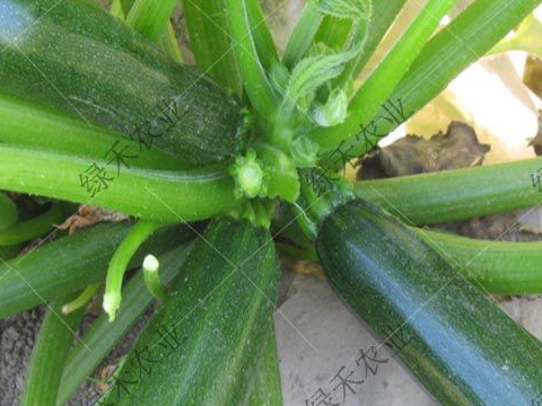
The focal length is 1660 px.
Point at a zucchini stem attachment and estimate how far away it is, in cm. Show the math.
Location: (123, 263)
Edges: (107, 319), (145, 219)
Apparent span = √((145 − 107)² + (319 − 219)²) = 107 px
Physical span ≈ 4.4 cm
Distance from the camera = focal length × physical span ÷ apparent span = 1660 × 4.4 ÷ 107 = 68.3 cm
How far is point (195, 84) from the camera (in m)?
0.73
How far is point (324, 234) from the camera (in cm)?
75.4
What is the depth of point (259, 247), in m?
0.75
